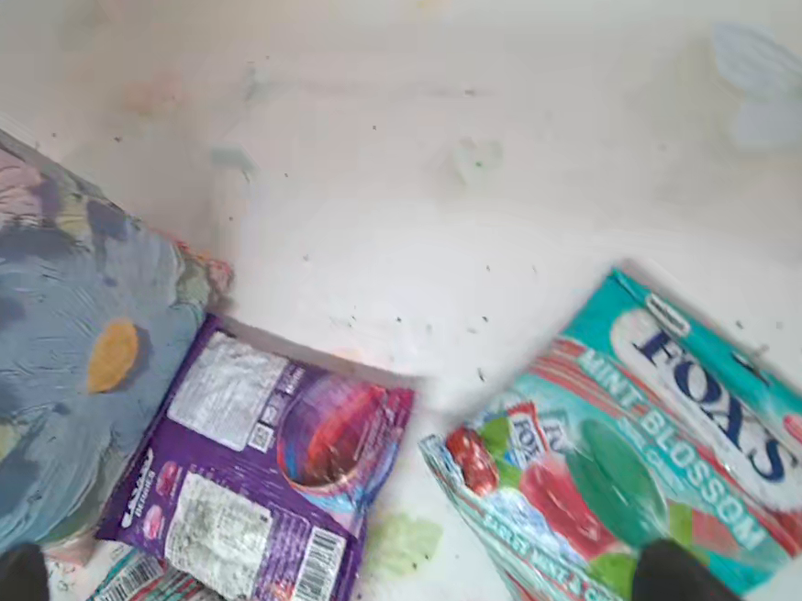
### If a box is put right beside the purple packet at (269, 470) on its right-hand side in the picture, is it horizontally closer to the red-green mint packet at (668, 479) than the purple packet at (269, 470) is?
A) no
B) yes
B

### If you cut the photo vertically between the red-green mint packet at (668, 479) and the purple packet at (269, 470), would the purple packet at (269, 470) be on the left-hand piece?
A) yes
B) no
A

